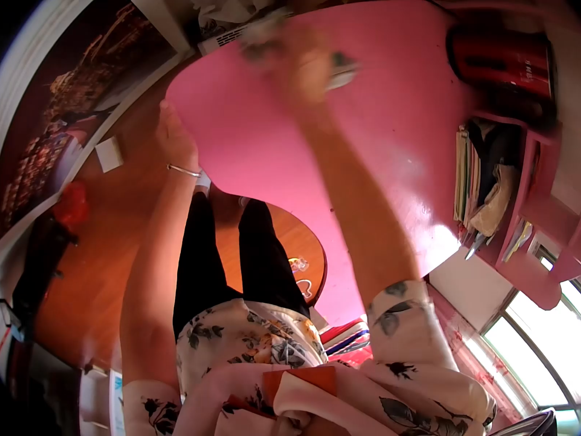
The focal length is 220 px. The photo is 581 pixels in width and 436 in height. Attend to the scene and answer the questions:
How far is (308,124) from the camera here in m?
0.261

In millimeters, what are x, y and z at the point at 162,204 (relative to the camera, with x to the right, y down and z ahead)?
(-169, -19, 261)

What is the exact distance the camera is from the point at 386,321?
0.640 ft

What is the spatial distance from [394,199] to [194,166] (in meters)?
0.388

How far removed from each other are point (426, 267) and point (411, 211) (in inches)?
10.78

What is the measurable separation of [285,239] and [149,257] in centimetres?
111.9

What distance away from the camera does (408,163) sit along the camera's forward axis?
40.0 cm

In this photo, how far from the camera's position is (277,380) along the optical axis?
18.8cm

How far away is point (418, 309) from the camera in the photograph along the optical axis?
185mm

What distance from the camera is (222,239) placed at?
1115 millimetres

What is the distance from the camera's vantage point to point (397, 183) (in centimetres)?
42.2

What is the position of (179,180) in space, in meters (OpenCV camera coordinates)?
(-0.148, -0.050, 0.269)

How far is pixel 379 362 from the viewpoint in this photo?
17.8 cm

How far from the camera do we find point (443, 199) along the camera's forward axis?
486mm

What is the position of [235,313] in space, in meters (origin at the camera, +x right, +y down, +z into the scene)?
(-0.109, 0.182, 0.396)
